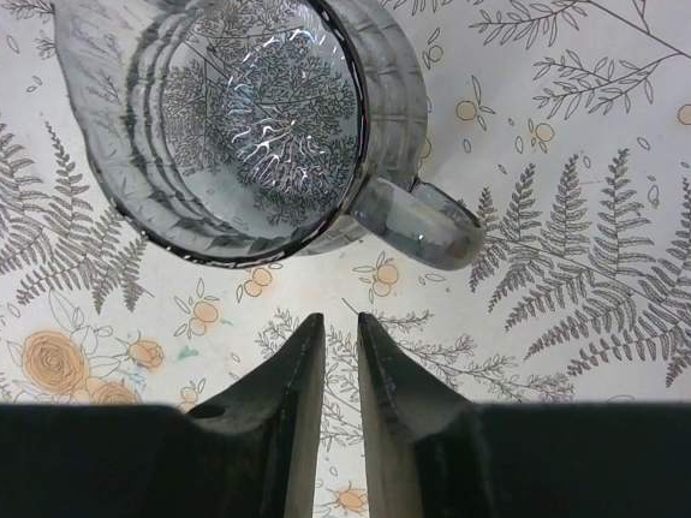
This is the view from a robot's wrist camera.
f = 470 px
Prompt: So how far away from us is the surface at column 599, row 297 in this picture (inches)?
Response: The camera is 8.4 in from the surface at column 599, row 297.

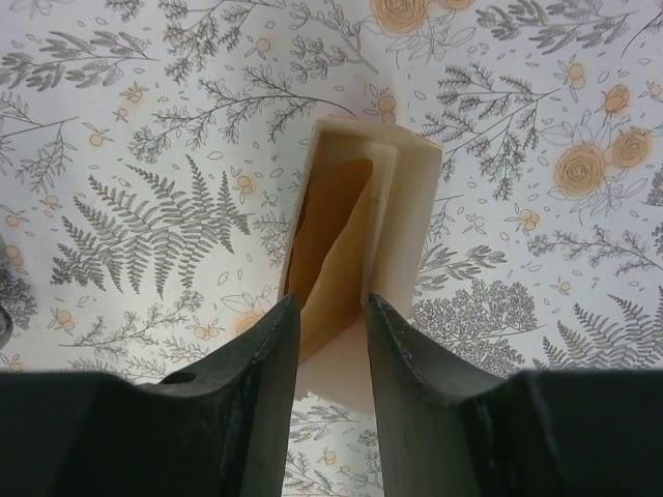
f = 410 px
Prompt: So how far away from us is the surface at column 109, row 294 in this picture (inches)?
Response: The camera is 12.3 in from the surface at column 109, row 294.

